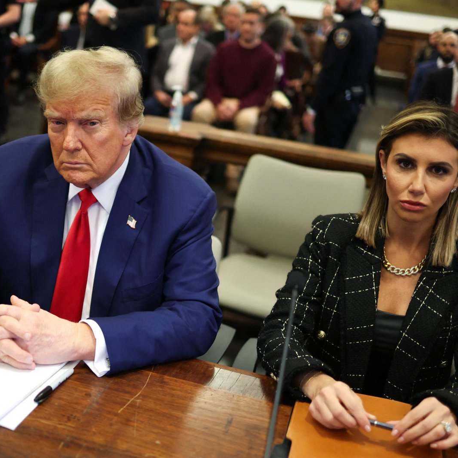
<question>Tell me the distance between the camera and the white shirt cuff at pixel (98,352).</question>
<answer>Approximately 1.81 metres</answer>
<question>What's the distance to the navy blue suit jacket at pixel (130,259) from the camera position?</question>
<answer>Approximately 2.06 metres</answer>
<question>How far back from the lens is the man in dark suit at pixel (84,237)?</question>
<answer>Approximately 2.08 metres</answer>
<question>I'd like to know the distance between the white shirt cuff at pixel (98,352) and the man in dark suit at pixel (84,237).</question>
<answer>Approximately 0.34 metres</answer>
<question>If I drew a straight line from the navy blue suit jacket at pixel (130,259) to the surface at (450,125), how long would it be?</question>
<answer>Approximately 0.71 metres</answer>
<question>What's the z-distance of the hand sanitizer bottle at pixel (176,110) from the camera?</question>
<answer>Approximately 4.24 metres</answer>
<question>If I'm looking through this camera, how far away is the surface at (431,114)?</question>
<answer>Approximately 2.00 metres</answer>
